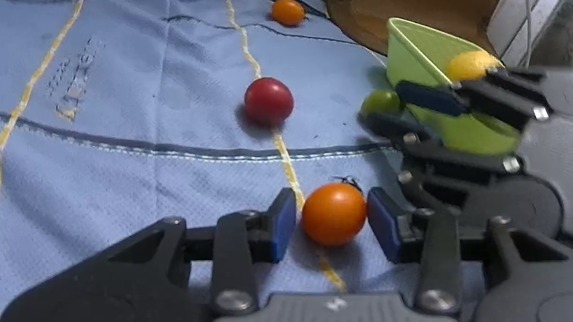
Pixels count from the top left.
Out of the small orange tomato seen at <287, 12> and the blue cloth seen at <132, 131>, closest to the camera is the blue cloth.
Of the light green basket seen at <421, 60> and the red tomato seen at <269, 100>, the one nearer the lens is the red tomato.
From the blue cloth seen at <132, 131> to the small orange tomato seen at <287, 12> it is 9.1 inches.
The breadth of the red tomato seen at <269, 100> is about 1.1 inches.
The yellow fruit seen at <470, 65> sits 12.3 inches from the camera.
